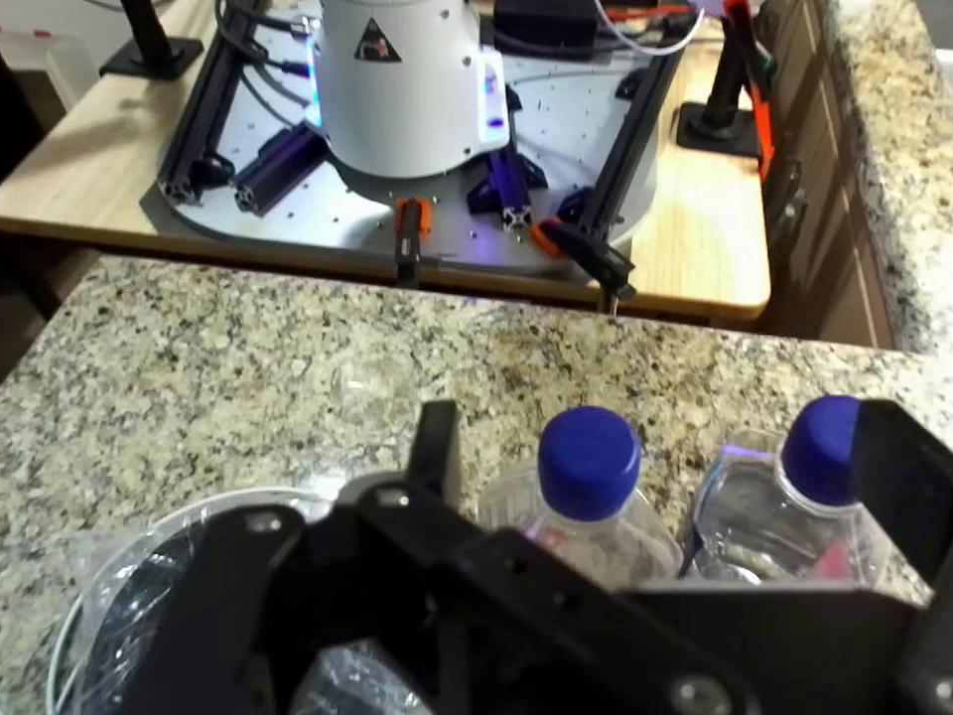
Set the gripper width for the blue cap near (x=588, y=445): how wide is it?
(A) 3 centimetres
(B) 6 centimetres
A
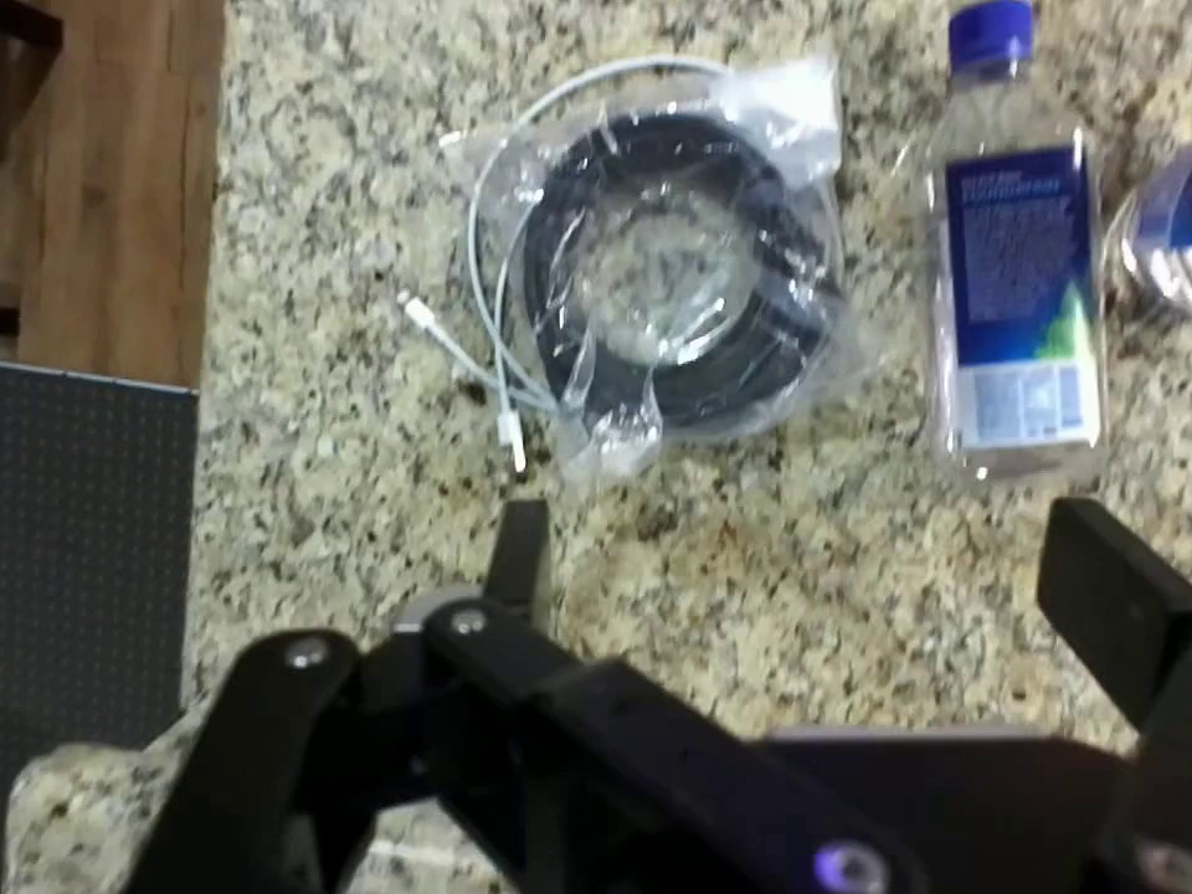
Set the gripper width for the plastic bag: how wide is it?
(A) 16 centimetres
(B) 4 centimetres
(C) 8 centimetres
A
